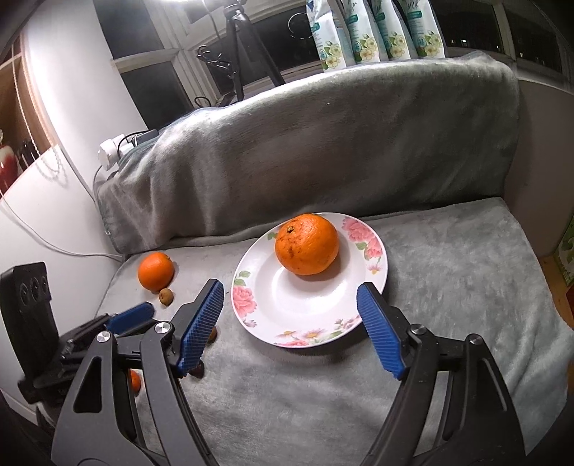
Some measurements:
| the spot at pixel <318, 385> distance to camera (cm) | 16 |
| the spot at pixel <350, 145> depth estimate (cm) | 24 |
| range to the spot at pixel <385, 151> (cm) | 23 |
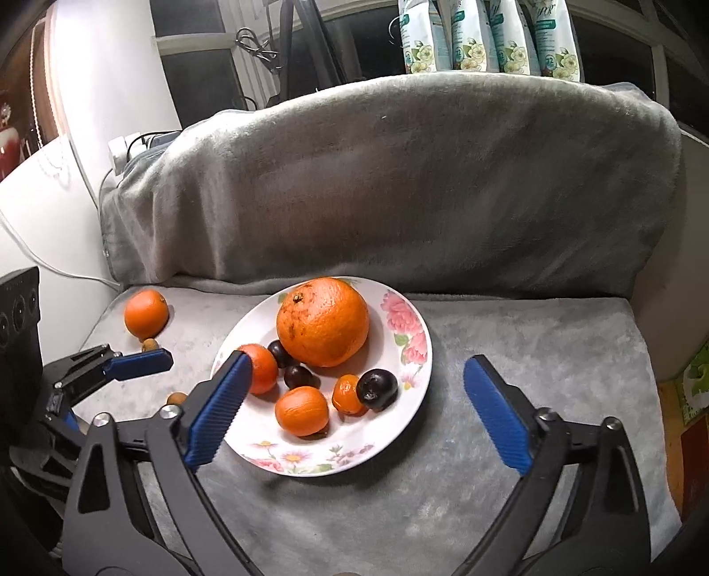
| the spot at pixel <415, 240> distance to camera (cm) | 23 |
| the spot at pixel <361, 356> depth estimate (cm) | 22 |
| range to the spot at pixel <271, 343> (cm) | 22 |
